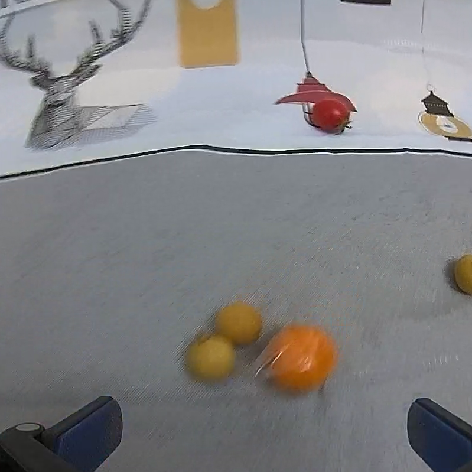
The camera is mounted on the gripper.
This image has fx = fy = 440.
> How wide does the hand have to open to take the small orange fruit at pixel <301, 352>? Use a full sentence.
To grasp the small orange fruit at pixel <301, 352>, the gripper must open about 0.035 m.
